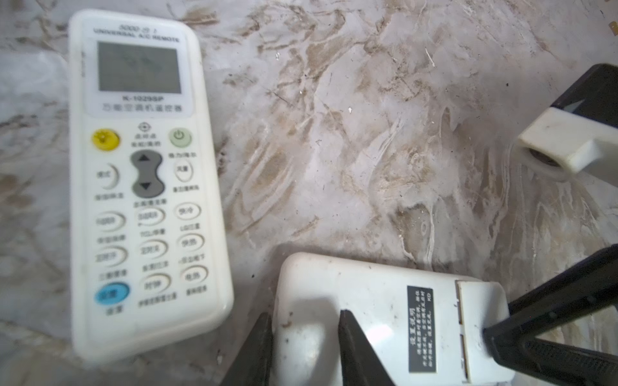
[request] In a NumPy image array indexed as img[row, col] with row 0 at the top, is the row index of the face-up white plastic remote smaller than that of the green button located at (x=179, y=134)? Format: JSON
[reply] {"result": "no"}
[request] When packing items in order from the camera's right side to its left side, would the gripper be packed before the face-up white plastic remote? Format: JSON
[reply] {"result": "yes"}
